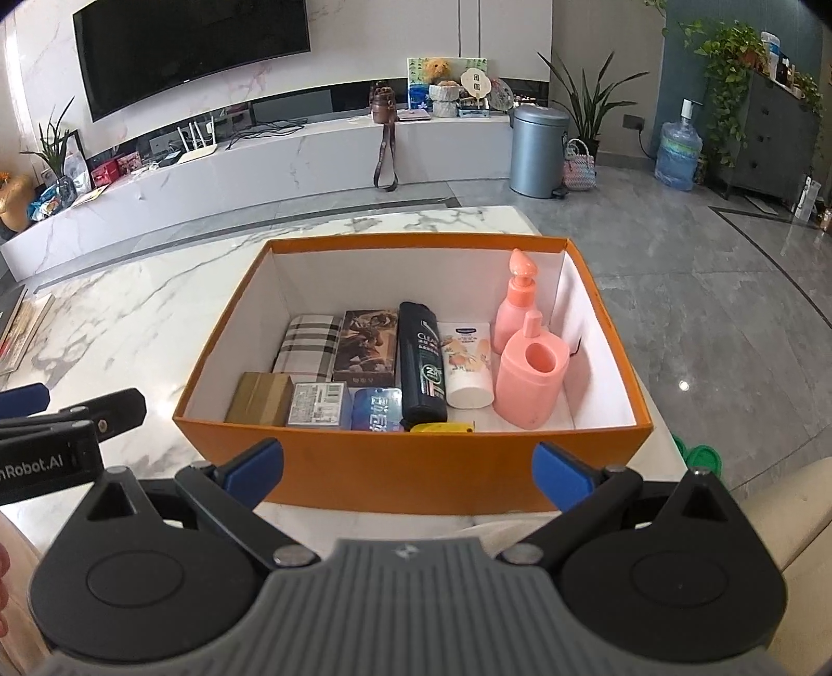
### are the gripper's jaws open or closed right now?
open

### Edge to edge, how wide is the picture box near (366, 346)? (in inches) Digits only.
2.2

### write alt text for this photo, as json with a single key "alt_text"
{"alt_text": "an open gripper in front of an orange-rimmed box holding bottles, a tube and small boxes on a white marble-look table in a living room"}

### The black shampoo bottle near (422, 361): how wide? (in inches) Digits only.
1.7

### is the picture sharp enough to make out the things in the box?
yes, fairly sharp and well lit

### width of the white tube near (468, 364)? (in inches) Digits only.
1.7

